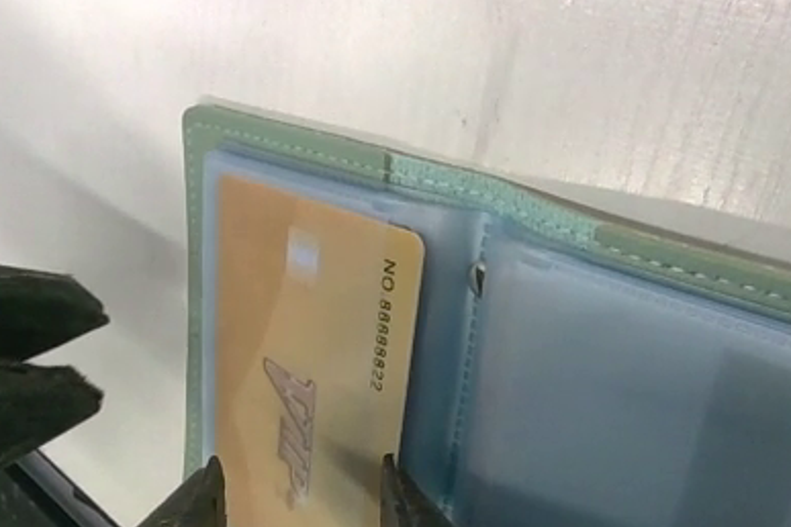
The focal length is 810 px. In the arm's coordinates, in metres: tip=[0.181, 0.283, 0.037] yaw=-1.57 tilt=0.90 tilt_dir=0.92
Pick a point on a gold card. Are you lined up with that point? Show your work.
Gold card: pixel (317, 282)
Going straight down, the gripper lands at: (353, 465)
Gap right in the picture ≈ -0.009 m
Gap up in the picture ≈ 0.035 m
Picture right, in the arm's axes = (cos(yaw), sin(yaw)) = (cos(-1.57), sin(-1.57)) = (0.001, -1.000)
Picture up, in the arm's axes = (-sin(yaw), cos(yaw)) = (1.000, 0.001)
Move = gap right * picture right + gap up * picture up = -0.009 * (0.001, -1.000) + 0.035 * (1.000, 0.001) = (0.035, 0.009) m
New position = tip + move = (0.181, 0.283) + (0.035, 0.009) = (0.216, 0.292) m
Distance to move = sqrt(0.035^2 + 0.009^2) = 0.036 m
Lined up (within 0.02 m)? 0.036 >= 0.02, so no
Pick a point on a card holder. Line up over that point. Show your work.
Card holder: pixel (671, 425)
Going straight down, the gripper lands at: (353, 465)
Gap right in the picture ≈ 0.059 m
Gap up in the picture ≈ 0.026 m
Picture right, in the arm's axes = (cos(yaw), sin(yaw)) = (cos(-1.57), sin(-1.57)) = (0.001, -1.000)
Picture up, in the arm's axes = (-sin(yaw), cos(yaw)) = (1.000, 0.001)
Move = gap right * picture right + gap up * picture up = 0.059 * (0.001, -1.000) + 0.026 * (1.000, 0.001) = (0.026, -0.059) m
New position = tip + move = (0.181, 0.283) + (0.026, -0.059) = (0.207, 0.224) m
Distance to move = sqrt(0.026^2 + (-0.059)^2) = 0.064 m
Already lined up (within 0.02 m)? 0.064 >= 0.02, so no
